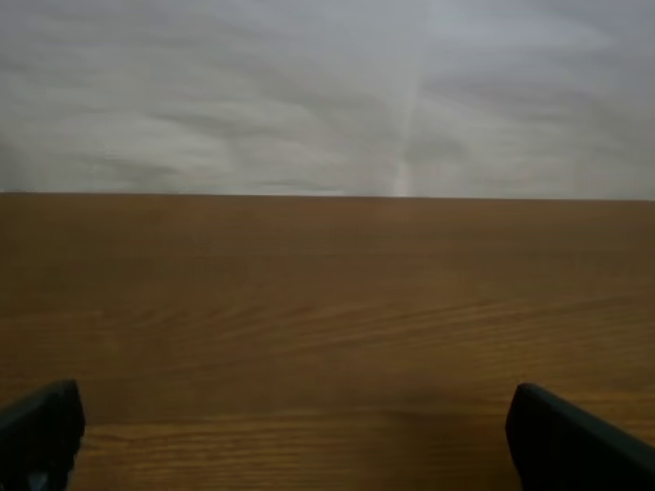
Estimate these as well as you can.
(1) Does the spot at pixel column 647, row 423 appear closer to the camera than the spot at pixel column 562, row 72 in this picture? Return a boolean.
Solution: true
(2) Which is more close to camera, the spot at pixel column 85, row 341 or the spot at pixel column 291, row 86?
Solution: That would be the spot at pixel column 85, row 341.
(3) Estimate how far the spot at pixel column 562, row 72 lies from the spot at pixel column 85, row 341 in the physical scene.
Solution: 0.695 m
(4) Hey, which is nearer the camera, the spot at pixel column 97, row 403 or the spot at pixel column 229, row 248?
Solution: The spot at pixel column 97, row 403, by the look of it.
